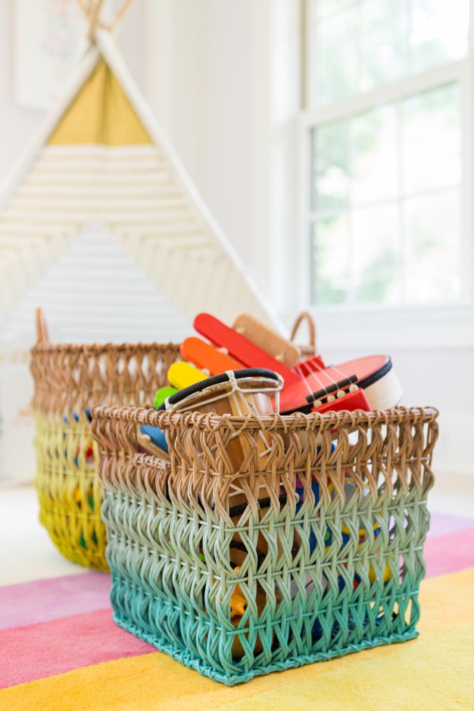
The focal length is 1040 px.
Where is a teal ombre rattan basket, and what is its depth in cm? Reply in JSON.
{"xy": [273, 537], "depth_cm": 109.5}
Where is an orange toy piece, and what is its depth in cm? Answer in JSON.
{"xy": [206, 356], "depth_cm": 128.2}
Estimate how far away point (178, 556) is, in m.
1.13
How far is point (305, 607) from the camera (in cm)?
113.0
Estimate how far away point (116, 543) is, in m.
1.27
